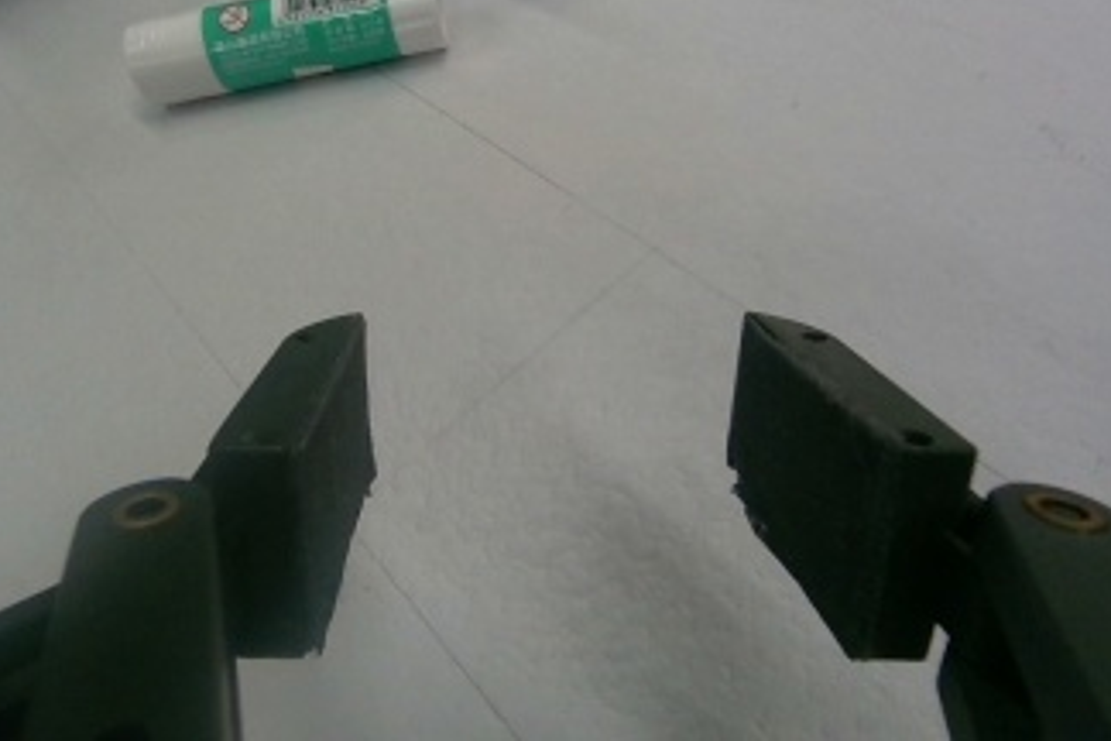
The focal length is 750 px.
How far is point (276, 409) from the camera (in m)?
0.076
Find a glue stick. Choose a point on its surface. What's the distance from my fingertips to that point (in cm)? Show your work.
Where the fingertips would meet: pixel (544, 371), depth: about 11.2 cm
Glue stick: pixel (351, 22), depth: about 21.8 cm
Forward = object depth - fingertip depth = 21.8 - 11.2 = 10.6 cm
Right of the fingertips: about -4.8 cm
Down from the fingertips: about -9.6 cm
Straight-line distance = sqrt(forward^2 + right^2 + down^2) = sqrt(10.6^2 + (-4.8)^2 + (-9.6)^2) = 15.1 cm
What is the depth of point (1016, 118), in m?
0.181
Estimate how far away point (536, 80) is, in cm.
21.8
